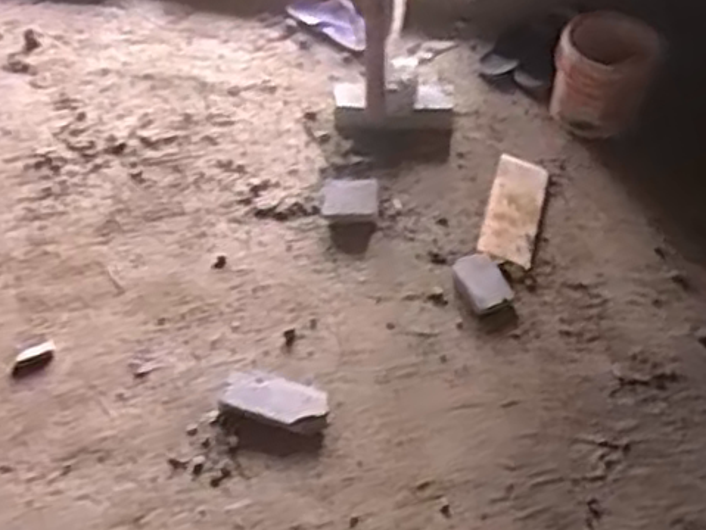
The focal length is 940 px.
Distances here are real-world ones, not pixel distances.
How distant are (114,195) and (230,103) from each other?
32.6 centimetres

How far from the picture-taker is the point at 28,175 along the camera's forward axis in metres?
1.838

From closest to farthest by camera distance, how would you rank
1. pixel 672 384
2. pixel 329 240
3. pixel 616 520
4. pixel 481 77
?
pixel 616 520, pixel 672 384, pixel 329 240, pixel 481 77

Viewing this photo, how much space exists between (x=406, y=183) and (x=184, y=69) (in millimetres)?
570

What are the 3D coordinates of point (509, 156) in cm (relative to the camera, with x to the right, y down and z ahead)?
(30.1, -20.9, 181.6)

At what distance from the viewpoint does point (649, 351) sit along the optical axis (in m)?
1.586

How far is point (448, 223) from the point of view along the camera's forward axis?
1.749m

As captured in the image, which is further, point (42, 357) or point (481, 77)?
point (481, 77)

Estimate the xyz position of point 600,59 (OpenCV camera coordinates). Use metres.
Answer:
(0.474, -0.393, 1.797)

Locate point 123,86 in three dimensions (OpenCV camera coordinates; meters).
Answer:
(-0.490, -0.382, 1.991)

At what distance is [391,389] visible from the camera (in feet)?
5.102

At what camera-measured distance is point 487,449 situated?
1.480m

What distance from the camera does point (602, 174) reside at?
1.795 m

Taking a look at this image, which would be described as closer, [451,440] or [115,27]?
[451,440]

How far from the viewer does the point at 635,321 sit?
5.302 ft

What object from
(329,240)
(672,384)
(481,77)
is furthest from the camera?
(481,77)

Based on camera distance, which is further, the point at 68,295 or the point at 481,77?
the point at 481,77

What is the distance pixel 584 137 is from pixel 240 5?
2.931 feet

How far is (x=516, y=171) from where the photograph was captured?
1791 millimetres

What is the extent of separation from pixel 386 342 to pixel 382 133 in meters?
0.451

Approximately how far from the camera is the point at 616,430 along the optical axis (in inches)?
59.21

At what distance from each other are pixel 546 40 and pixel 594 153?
0.378m

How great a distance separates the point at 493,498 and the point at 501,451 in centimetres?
7.9
